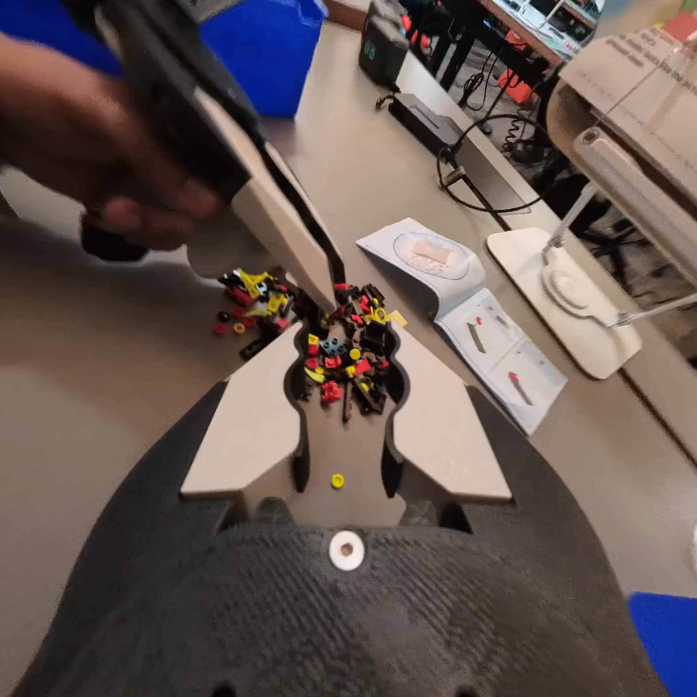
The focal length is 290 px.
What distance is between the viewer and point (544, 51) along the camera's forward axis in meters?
1.263

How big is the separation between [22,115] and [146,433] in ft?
0.520

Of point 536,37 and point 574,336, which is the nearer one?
point 574,336

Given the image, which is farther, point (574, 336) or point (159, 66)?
point (574, 336)

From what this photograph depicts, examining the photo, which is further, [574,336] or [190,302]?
[574,336]

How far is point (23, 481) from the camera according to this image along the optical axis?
5.58 inches

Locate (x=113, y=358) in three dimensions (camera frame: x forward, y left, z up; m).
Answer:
(0.180, 0.144, -0.006)

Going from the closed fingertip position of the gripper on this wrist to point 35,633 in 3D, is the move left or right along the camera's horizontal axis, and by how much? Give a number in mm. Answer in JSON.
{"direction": "left", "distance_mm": 131}

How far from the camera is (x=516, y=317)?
342mm

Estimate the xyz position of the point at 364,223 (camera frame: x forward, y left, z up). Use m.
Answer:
(0.324, -0.018, 0.138)

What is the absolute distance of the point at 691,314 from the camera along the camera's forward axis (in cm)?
230.6

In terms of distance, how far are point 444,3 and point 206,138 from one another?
243.1cm

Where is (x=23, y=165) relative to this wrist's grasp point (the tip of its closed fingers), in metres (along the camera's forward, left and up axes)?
(0.000, 0.170, 0.081)

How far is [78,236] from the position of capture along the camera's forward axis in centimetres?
20.7

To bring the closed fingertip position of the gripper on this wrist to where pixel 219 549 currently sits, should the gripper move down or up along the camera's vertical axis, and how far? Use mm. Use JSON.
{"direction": "down", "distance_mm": 49}

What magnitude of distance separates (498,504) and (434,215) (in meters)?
0.389

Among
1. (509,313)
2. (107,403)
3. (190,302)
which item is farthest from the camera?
(509,313)

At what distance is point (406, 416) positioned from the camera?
8.1 cm

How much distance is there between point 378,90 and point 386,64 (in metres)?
0.039

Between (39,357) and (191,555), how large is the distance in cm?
19.3

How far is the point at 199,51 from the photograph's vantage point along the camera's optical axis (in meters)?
0.136

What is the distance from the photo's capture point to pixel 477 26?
1513 millimetres

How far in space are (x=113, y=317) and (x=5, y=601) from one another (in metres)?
0.144

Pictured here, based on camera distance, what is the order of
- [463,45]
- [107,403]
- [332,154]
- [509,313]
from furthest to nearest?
1. [463,45]
2. [332,154]
3. [509,313]
4. [107,403]

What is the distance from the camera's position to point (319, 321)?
0.233m

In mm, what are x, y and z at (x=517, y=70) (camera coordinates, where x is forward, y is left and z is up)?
(1411, -817, 1341)

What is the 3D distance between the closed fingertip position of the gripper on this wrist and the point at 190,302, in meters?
0.131
